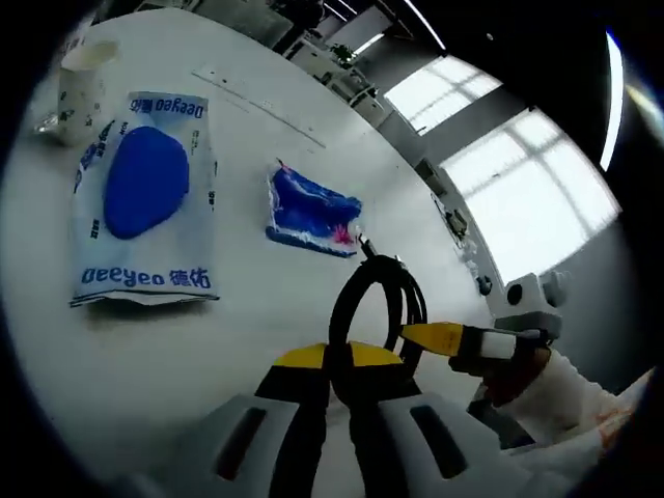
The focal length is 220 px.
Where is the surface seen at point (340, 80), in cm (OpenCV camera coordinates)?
(3.3, -233.4, 243.1)

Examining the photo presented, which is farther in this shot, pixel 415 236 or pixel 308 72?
pixel 308 72

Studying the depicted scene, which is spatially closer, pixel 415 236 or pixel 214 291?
pixel 214 291

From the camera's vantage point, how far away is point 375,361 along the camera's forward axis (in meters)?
0.085

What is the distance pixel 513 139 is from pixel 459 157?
813mm

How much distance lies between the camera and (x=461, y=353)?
0.126m

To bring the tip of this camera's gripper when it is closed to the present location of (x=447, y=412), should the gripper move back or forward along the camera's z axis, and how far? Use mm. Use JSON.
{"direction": "back", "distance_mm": 78}

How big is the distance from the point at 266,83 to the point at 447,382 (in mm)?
719

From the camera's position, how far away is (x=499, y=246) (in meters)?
1.810

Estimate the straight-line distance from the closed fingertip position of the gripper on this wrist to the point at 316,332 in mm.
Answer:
69

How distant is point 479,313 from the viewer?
2.937 ft

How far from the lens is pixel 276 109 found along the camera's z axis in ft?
1.096

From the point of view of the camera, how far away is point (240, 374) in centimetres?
11.9

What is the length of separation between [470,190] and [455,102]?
1603 mm

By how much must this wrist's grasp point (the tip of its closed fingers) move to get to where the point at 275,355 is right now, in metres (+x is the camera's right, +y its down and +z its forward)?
(-0.045, 0.031, 0.021)

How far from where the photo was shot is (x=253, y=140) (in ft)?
0.805

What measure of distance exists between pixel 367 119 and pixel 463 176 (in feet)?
5.452

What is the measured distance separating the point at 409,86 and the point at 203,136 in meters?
4.429

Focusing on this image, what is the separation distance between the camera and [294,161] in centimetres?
29.3

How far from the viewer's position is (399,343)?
268 mm

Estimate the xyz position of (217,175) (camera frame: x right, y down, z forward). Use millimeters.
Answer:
(-117, -69, 181)

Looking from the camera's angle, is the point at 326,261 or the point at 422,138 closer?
the point at 326,261

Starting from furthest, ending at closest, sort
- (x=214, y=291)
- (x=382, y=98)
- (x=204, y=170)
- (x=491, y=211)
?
(x=382, y=98) > (x=491, y=211) > (x=204, y=170) > (x=214, y=291)

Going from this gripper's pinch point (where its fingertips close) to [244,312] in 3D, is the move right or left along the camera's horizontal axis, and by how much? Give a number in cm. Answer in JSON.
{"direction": "left", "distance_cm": 6.7}

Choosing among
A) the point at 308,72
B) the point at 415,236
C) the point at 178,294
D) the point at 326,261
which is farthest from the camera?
the point at 308,72

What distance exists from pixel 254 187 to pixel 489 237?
2388mm

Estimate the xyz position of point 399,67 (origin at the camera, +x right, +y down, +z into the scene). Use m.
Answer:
(1.313, -3.824, 3.390)
